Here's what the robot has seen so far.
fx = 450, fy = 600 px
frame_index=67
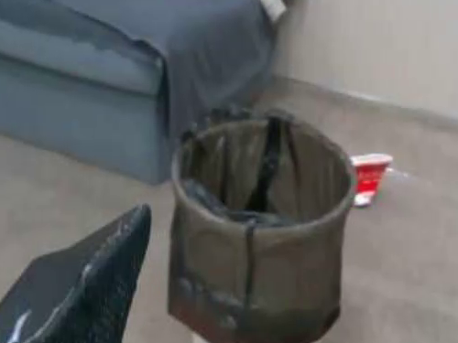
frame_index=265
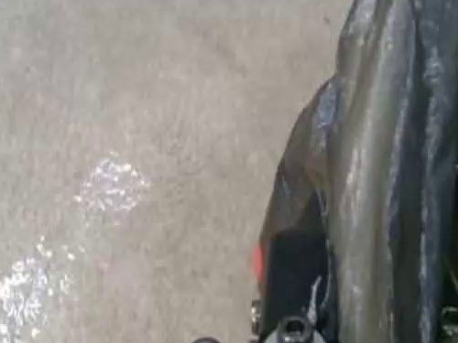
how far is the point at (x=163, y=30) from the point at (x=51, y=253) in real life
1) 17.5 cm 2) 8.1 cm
1

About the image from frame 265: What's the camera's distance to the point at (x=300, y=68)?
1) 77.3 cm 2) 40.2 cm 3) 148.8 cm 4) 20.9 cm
2

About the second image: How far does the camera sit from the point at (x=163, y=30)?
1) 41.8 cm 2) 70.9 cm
1

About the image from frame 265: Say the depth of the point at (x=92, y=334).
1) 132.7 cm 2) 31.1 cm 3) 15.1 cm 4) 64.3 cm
2

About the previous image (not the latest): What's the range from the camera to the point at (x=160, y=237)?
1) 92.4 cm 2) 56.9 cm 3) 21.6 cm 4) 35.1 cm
1

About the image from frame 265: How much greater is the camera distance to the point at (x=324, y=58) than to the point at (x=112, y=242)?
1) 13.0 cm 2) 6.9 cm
2

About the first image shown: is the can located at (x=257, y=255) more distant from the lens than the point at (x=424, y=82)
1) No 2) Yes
1

